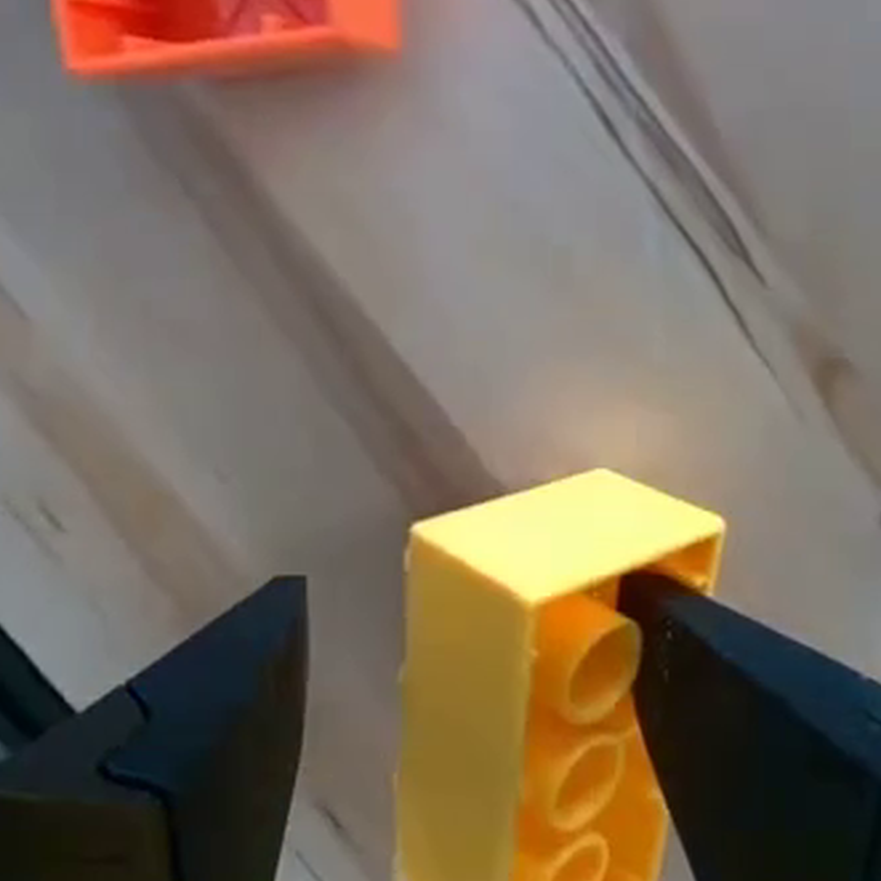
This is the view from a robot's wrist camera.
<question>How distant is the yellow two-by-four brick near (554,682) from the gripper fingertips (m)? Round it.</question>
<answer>0.02 m</answer>
